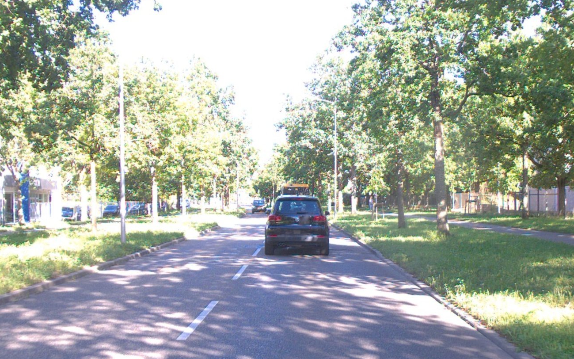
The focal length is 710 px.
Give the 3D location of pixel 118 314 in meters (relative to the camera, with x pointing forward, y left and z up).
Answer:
(10.08, 2.34, -1.80)

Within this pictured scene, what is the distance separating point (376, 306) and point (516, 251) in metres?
9.09

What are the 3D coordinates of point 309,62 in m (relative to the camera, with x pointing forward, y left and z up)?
(56.50, -1.78, 8.81)

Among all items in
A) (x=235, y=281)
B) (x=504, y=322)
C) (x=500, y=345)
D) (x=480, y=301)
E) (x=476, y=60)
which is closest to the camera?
(x=500, y=345)

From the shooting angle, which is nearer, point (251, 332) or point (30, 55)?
point (251, 332)

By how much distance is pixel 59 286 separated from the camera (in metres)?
14.1

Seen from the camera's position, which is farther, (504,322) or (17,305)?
(17,305)

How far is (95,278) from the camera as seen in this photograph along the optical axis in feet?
50.2

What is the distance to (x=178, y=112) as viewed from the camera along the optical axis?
131ft

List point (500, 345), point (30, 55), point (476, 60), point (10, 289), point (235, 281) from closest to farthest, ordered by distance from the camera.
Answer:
point (500, 345)
point (10, 289)
point (235, 281)
point (30, 55)
point (476, 60)

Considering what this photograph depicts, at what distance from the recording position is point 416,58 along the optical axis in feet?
78.9

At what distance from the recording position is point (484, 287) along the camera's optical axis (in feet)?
36.6

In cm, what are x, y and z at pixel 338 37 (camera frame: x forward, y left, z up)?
(2285, -166, 431)

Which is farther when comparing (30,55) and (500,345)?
(30,55)

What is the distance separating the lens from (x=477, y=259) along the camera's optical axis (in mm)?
15961

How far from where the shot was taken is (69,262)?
16.4 m

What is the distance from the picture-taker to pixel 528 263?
49.9 feet

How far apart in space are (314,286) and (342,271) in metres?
2.87

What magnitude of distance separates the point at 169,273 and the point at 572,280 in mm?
8320

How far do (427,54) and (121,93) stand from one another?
40.6 ft

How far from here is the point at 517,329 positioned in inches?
305

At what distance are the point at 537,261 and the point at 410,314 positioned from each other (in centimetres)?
713

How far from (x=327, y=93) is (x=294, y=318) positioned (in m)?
48.8
